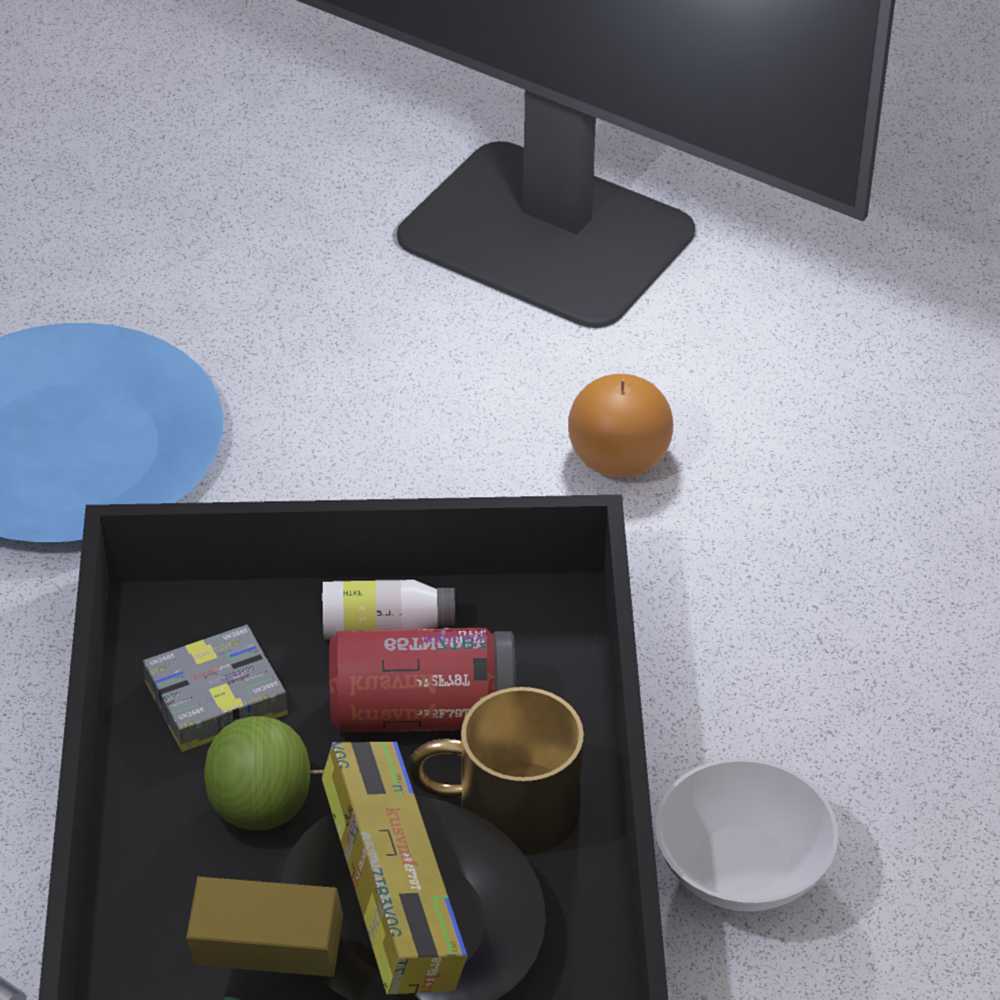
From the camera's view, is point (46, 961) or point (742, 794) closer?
point (46, 961)

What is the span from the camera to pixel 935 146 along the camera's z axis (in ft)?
8.345

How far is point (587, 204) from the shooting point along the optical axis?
7.977 feet

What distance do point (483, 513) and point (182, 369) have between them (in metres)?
0.326

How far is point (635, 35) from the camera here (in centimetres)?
224.5

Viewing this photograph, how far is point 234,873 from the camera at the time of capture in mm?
1962

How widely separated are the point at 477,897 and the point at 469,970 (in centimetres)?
6.2

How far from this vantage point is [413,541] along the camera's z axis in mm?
2135

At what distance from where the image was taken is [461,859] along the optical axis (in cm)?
193.5

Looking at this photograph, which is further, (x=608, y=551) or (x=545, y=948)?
(x=608, y=551)

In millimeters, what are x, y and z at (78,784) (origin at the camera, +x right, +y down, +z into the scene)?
(-288, 194, 1937)

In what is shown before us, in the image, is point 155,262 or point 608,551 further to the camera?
point 155,262

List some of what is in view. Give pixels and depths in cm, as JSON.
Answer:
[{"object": "jar", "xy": [415, 677], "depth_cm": 200.3}, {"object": "mug", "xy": [516, 749], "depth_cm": 201.8}]

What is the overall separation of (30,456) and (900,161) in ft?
2.706

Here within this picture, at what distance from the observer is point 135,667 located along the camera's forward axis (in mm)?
2095

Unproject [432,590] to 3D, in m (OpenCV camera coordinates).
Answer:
(-0.050, 0.067, 2.102)

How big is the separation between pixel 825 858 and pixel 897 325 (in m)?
0.596

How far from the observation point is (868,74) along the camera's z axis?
7.016 ft
